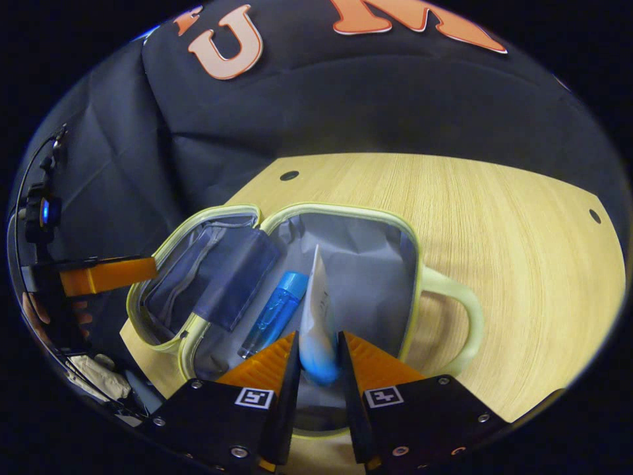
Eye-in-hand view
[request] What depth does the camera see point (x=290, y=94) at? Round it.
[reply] approximately 45 centimetres
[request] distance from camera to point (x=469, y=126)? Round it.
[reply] approximately 34 centimetres
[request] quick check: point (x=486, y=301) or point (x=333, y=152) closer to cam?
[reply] point (x=486, y=301)
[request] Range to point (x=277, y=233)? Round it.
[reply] approximately 31 centimetres
